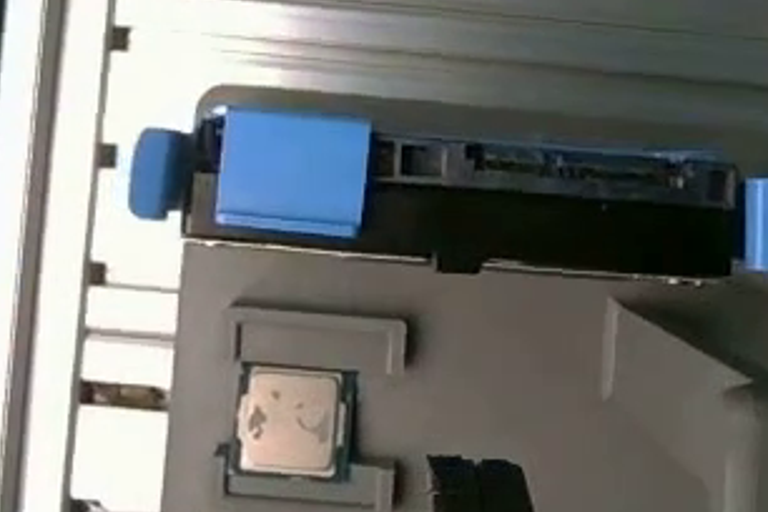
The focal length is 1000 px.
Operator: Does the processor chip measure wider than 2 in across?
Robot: No.
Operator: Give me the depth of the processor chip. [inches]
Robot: 12.4
